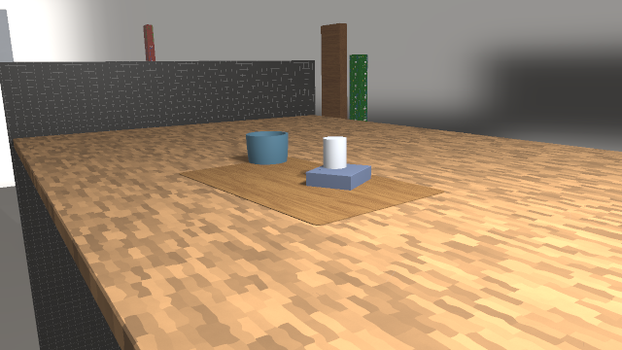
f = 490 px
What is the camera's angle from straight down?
78 degrees

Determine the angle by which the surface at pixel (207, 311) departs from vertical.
90 degrees

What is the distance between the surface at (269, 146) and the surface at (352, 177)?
251 mm

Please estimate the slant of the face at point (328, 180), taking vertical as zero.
0 degrees

